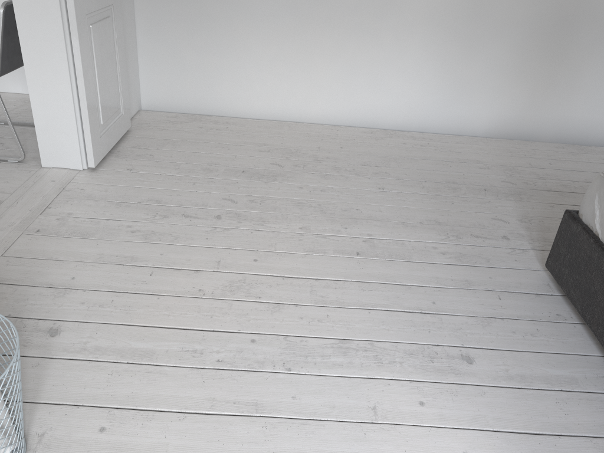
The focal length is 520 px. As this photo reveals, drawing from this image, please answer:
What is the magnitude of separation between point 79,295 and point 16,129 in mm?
1843

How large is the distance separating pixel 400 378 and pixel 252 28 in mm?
2663

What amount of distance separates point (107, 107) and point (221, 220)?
1045mm

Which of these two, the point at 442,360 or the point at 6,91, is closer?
the point at 442,360

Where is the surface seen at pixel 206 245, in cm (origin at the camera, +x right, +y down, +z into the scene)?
(-41, 9, 225)

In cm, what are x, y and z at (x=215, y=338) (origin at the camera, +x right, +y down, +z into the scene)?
(-29, 38, 176)

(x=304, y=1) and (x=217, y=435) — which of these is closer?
(x=217, y=435)

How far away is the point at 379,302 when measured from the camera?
6.57 ft

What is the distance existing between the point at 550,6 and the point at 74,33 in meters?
2.92

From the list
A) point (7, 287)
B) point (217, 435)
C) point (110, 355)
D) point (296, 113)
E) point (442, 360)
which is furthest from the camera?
point (296, 113)

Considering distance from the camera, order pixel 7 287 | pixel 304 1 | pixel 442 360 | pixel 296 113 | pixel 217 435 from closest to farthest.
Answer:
pixel 217 435
pixel 442 360
pixel 7 287
pixel 304 1
pixel 296 113

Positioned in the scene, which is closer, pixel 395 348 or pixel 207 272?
pixel 395 348

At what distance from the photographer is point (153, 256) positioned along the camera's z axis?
2.15m

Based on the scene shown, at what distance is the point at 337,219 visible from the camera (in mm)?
2541

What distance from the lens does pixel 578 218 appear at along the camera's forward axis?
6.74 ft

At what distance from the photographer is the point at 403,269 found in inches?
87.1

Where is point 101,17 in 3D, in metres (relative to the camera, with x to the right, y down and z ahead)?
(-1.05, -1.08, 2.74)

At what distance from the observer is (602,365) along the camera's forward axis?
1.79 m

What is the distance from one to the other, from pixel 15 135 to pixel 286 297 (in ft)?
5.90

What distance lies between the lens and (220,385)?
1584mm

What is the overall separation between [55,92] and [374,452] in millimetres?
2239

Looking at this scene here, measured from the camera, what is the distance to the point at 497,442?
1486mm

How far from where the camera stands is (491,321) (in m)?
1.96
